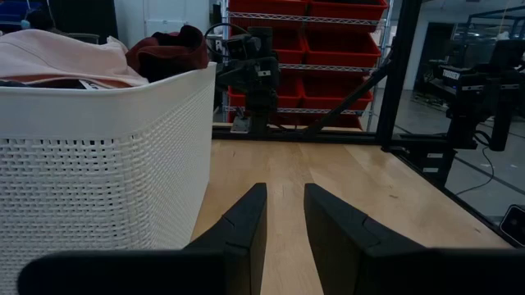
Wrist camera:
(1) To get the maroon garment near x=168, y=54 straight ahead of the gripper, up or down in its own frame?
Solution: You'd move up.
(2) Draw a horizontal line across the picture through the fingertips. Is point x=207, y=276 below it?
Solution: Yes.
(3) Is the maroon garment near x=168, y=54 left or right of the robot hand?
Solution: Going by the photo, left.
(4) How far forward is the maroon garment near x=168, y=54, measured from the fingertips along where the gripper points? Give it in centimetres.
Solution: 18.4 cm forward.
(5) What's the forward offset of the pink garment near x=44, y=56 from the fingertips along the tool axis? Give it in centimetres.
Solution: The pink garment near x=44, y=56 is 12.5 cm ahead.
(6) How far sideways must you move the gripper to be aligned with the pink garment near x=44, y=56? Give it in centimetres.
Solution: It's 18.6 cm left.
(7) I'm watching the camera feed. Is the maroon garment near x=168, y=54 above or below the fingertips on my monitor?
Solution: In the image, the maroon garment near x=168, y=54 is above the fingertips.
